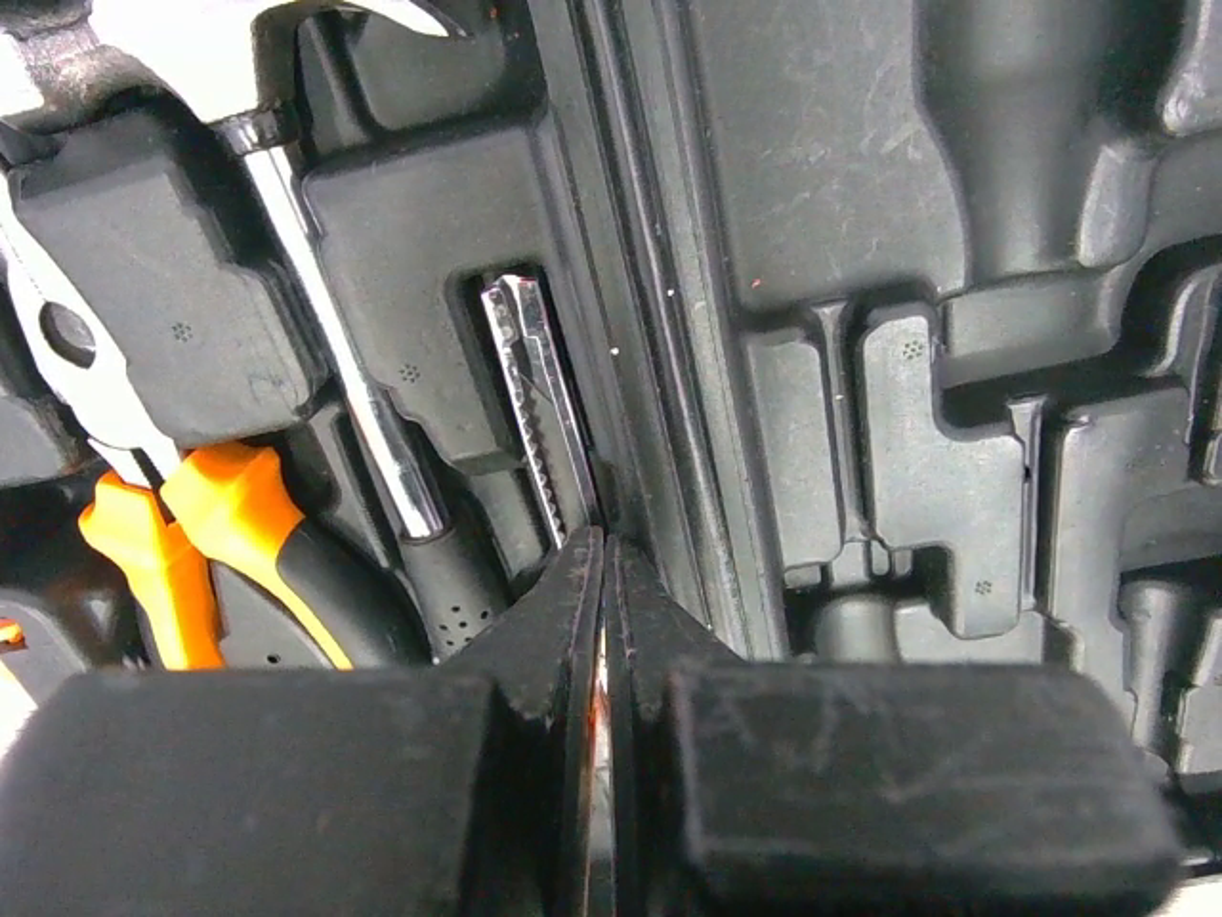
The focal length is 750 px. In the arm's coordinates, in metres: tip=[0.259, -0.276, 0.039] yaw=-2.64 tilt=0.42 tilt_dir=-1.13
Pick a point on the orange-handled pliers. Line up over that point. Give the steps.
Orange-handled pliers: pixel (239, 520)
Where the gripper would land: (600, 546)
Offset right in the image ≈ -0.070 m
Offset up in the image ≈ 0.005 m
Image right, in the arm's axes = (cos(yaw), sin(yaw)) = (cos(-2.64), sin(-2.64)) = (-0.877, -0.481)
Image up, in the arm's axes = (-sin(yaw), cos(yaw)) = (0.481, -0.877)
Move = offset right * image right + offset up * image up = -0.070 * (-0.877, -0.481) + 0.005 * (0.481, -0.877) = (0.064, 0.029) m
Goal = tip + move = (0.259, -0.276) + (0.064, 0.029) = (0.323, -0.247) m
Length of the move = sqrt(0.064^2 + 0.029^2) = 0.070 m
Lined up before moving (within 0.02 m)? 0.070 >= 0.02, so no
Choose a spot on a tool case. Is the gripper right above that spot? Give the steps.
Tool case: pixel (871, 258)
Where the gripper would land: (600, 546)
Offset right in the image ≈ 0.049 m
Offset up in the image ≈ 0.055 m
Image right, in the arm's axes = (cos(yaw), sin(yaw)) = (cos(-2.64), sin(-2.64)) = (-0.877, -0.481)
Image up, in the arm's axes = (-sin(yaw), cos(yaw)) = (0.481, -0.877)
Move = offset right * image right + offset up * image up = 0.049 * (-0.877, -0.481) + 0.055 * (0.481, -0.877) = (-0.017, -0.072) m
Goal = tip + move = (0.259, -0.276) + (-0.017, -0.072) = (0.242, -0.348) m
Length of the move = sqrt((-0.017)^2 + (-0.072)^2) = 0.074 m
Lined up (within 0.02 m)? 0.074 >= 0.02, so no
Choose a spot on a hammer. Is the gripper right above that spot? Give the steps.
Hammer: pixel (69, 52)
Where the gripper would land: (600, 546)
Offset right in the image ≈ -0.079 m
Offset up in the image ≈ 0.085 m
Image right, in the arm's axes = (cos(yaw), sin(yaw)) = (cos(-2.64), sin(-2.64)) = (-0.877, -0.481)
Image up, in the arm's axes = (-sin(yaw), cos(yaw)) = (0.481, -0.877)
Move = offset right * image right + offset up * image up = -0.079 * (-0.877, -0.481) + 0.085 * (0.481, -0.877) = (0.110, -0.037) m
Goal = tip + move = (0.259, -0.276) + (0.110, -0.037) = (0.369, -0.313) m
Length of the move = sqrt(0.110^2 + (-0.037)^2) = 0.116 m
Lined up (within 0.02 m)? 0.116 >= 0.02, so no
